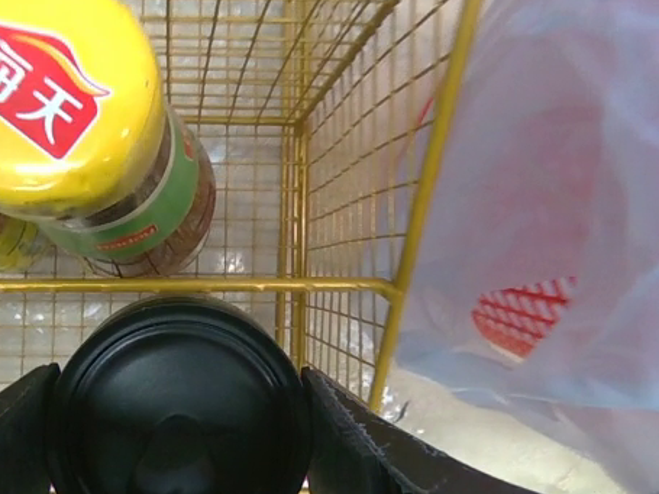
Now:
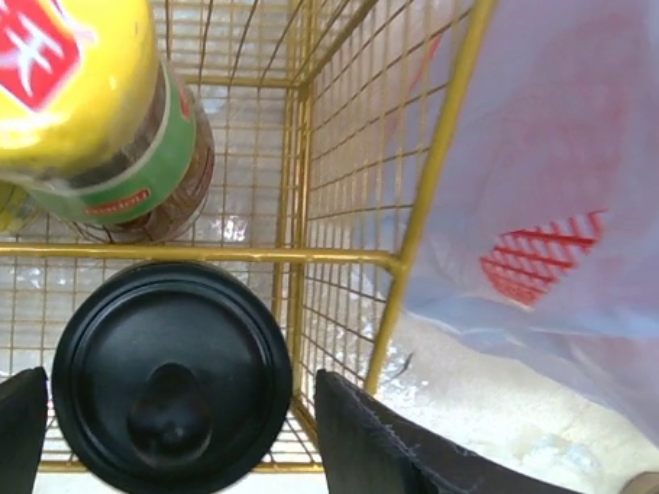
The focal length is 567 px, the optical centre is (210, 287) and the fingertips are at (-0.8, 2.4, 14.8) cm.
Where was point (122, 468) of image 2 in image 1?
out of view
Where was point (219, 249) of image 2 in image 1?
[222, 280]
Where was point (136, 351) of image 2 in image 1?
[141, 399]
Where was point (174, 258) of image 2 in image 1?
[180, 291]
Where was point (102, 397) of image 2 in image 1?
[102, 453]
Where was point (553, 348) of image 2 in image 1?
[538, 408]
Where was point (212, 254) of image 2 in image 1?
[216, 285]
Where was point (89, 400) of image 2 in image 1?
[88, 456]
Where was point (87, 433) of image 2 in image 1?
[85, 492]
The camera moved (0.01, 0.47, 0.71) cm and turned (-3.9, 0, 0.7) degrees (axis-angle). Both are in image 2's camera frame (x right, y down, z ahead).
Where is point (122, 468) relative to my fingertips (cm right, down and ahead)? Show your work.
Match in image 1: out of view, so can't triangulate
Depth ~ 14.8 cm
Right of the camera = (x - centre x) * depth / focal length = (122 - 210) * 14.8 / 567 = -2.3 cm
Down from the camera = (y - centre y) * depth / focal length = (468 - 287) * 14.8 / 567 = 4.7 cm
Offset = (right, down, depth) - fingertips = (-2.3, 4.7, 14.8) - (-0.8, 2.4, 14.8) = (-1.5, 2.3, 0.0) cm
Would the fingertips close on that exact spot? maybe
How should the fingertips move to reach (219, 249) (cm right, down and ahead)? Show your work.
Match in image 1: (222, 280)
Lens distortion: small
Without the rotation = (222, 280) rotated by (3.9, 0, -0.7) degrees = (222, 241)
Shift in y = 241 - 249 = -8 px, too small to triangulate
Depth ~ 14.5 cm
Right of the camera = (x - centre x) * depth / focal length = (219 - 210) * 14.5 / 567 = 0.2 cm
Down from the camera = (y - centre y) * depth / focal length = (249 - 287) * 14.5 / 567 = -1.0 cm
Offset = (right, down, depth) - fingertips = (0.2, -1.0, 14.5) - (-0.8, 2.4, 14.8) = (1.0, -3.4, -0.3) cm
Would the fingertips close on that exact spot? no
